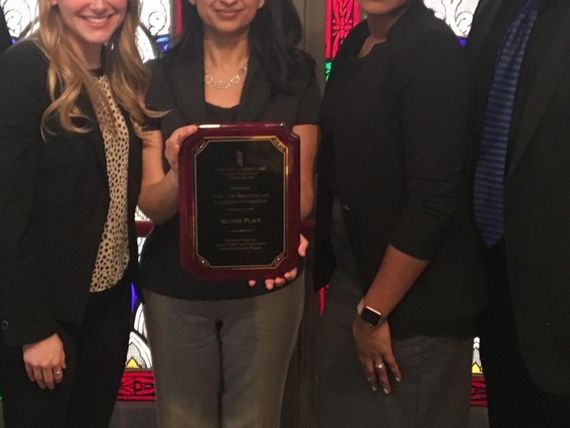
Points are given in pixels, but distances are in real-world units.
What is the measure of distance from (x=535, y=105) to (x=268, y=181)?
1.71 ft

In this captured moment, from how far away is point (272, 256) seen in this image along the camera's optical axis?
5.47 feet

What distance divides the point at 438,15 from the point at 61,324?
142 centimetres

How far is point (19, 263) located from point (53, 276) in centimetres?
8

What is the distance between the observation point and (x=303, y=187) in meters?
1.75

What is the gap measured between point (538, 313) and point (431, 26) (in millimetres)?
595

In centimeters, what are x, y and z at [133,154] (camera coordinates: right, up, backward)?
(-32, 12, -169)

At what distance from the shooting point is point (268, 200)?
64.1 inches

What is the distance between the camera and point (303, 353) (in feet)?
8.22

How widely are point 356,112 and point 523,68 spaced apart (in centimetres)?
33

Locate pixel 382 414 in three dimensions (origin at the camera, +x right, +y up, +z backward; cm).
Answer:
(20, -42, -177)

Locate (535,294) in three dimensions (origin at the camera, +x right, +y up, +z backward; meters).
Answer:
(0.48, -0.15, -1.61)

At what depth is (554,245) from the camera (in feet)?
5.16

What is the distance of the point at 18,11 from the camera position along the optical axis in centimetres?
232

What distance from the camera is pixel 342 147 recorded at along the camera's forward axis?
1.67 meters

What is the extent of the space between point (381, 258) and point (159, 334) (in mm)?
516

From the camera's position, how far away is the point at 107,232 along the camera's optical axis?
1.68 meters

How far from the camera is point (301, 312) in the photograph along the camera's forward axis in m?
1.88
